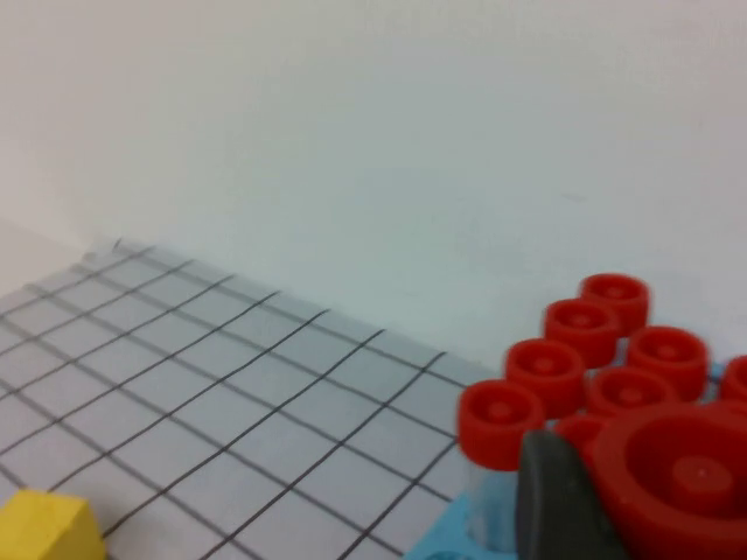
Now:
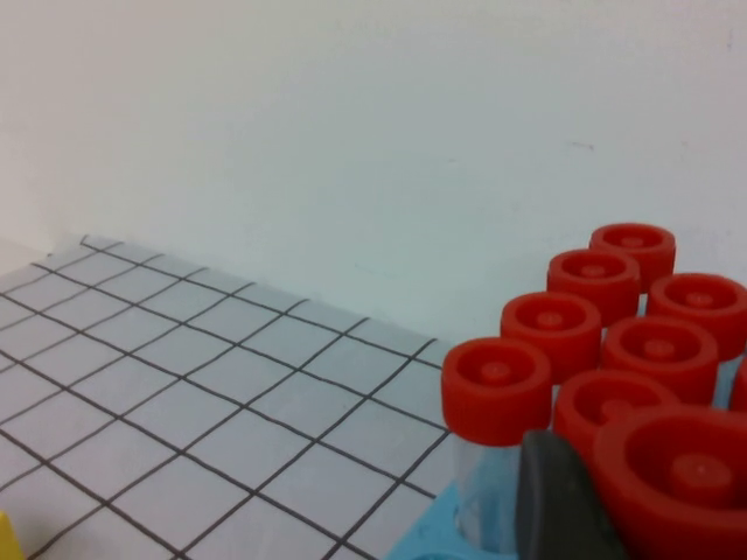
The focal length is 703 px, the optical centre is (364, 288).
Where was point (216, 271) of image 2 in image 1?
[245, 280]
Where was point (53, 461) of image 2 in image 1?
[112, 453]
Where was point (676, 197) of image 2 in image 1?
[659, 250]
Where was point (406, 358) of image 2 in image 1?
[419, 370]
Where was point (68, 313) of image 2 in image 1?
[112, 315]
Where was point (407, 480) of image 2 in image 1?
[421, 481]
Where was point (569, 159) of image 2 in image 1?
[569, 211]
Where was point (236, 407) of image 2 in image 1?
[269, 410]
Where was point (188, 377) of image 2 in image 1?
[225, 380]
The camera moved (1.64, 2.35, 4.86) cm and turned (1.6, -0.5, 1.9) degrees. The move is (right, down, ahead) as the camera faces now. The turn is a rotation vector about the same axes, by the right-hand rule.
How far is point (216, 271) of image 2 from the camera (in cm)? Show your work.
In image 1: (245, 280)
Lens distortion: small
Without the rotation = (245, 280) rotated by (-1.6, 0.5, -1.9) degrees = (251, 303)
Shift in x = 251 - 216 = 35 px
Pixels from centre = 251 - 364 = -113 px
Depth = (focal length * move right - pixels from centre * move ahead) / shift = (703 * 1.64 - (-113) * 4.86) / 35 = (1152.92 - (-549.18)) / 35 = 1702.1 / 35 = 48.6 cm
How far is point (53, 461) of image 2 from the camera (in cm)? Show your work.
In image 1: (112, 453)
Lens distortion: small
Without the rotation = (112, 453) rotated by (-1.6, 0.5, -1.9) degrees = (123, 482)
Shift in x = 123 - 53 = 70 px
Pixels from centre = 123 - 364 = -241 px
Depth = (focal length * move right - pixels from centre * move ahead) / shift = (703 * 1.64 - (-241) * 4.86) / 70 = (1152.92 - (-1171.26)) / 70 = 2324.18 / 70 = 33.2 cm
